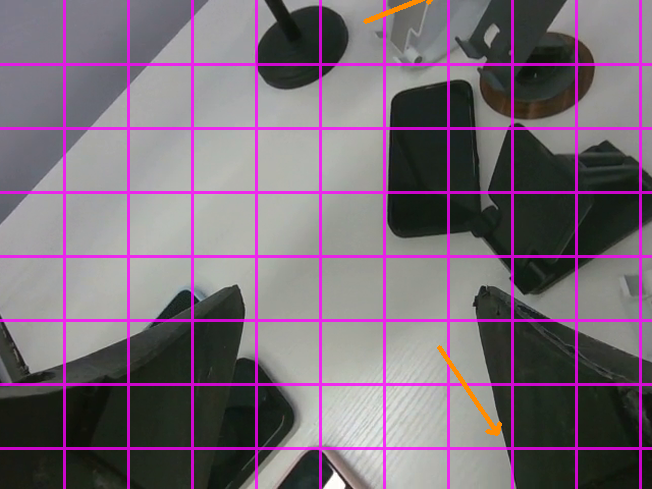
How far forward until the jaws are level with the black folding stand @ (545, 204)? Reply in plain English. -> Looks like 10.0 cm.
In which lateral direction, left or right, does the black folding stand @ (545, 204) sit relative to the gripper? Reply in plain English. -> Pretty sure it's right.
